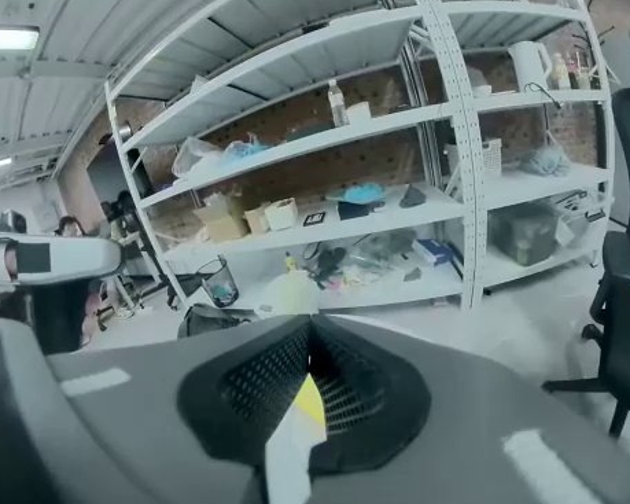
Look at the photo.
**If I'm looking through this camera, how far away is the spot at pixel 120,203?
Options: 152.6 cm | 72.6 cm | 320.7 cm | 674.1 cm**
152.6 cm

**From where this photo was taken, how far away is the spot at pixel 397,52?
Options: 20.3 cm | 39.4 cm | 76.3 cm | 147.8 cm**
76.3 cm

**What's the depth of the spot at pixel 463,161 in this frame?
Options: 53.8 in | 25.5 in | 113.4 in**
25.5 in

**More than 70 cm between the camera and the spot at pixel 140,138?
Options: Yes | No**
Yes

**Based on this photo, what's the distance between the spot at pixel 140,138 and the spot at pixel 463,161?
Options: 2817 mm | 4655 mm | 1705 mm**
1705 mm

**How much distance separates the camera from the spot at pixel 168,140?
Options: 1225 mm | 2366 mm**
1225 mm

